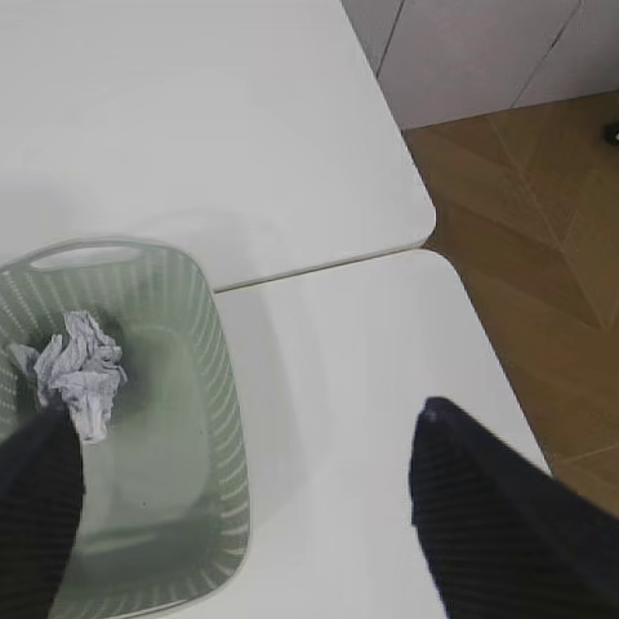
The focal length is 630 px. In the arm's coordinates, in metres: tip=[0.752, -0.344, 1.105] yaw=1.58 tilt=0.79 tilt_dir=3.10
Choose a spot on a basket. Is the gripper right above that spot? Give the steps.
Basket: at (165, 516)
Going straight down, the gripper lands at: (212, 496)
Gap right in the picture ≈ -0.031 m
Gap up in the picture ≈ -0.012 m
Picture right, in the arm's axes = (cos(yaw), sin(yaw)) = (cos(1.58), sin(1.58)) = (-0.009, 1.000)
Picture up, in the arm's axes = (-sin(yaw), cos(yaw)) = (-1.000, -0.009)
Move = gap right * picture right + gap up * picture up = -0.031 * (-0.009, 1.000) + (-0.012) * (-1.000, -0.009) = (0.012, -0.031) m
Goal = tip + move = (0.752, -0.344) + (0.012, -0.031) = (0.764, -0.375) m
Length of the move = sqrt(0.012^2 + (-0.031)^2) = 0.033 m
Lined up (within 0.02 m)? 0.033 >= 0.02, so no
